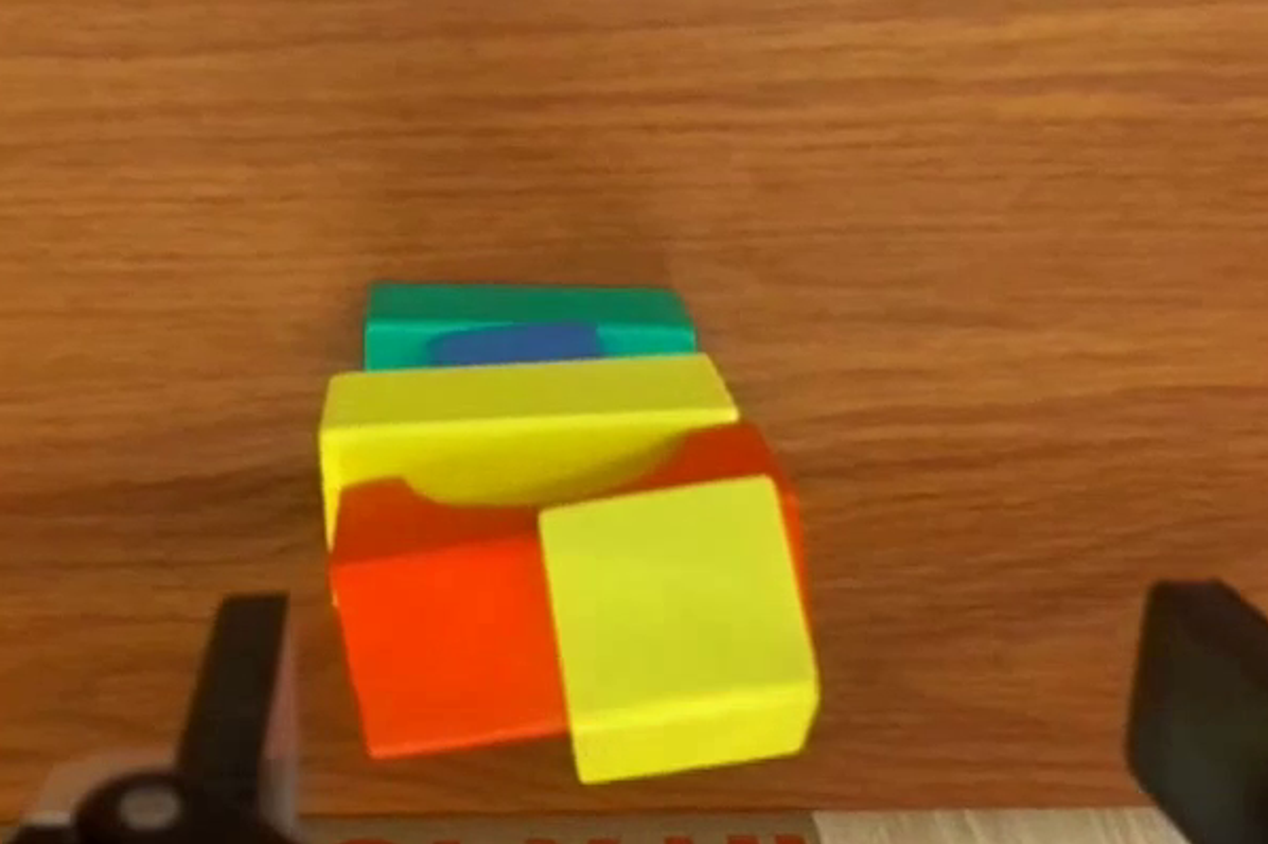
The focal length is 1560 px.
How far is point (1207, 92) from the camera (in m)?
0.307
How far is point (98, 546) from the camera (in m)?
0.345
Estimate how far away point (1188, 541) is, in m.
0.344
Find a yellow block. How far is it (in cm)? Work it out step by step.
Position in the image: (673, 579)
Opposite edges: (661, 491), (703, 766)
Span in the image = sqrt((703 - 661)**2 + (766 - 491)**2) = 278 px
Real span ~ 3.9 cm
Depth = focal length * real span / span in the image = 1560 * 3.9 / 278 = 21.9 cm
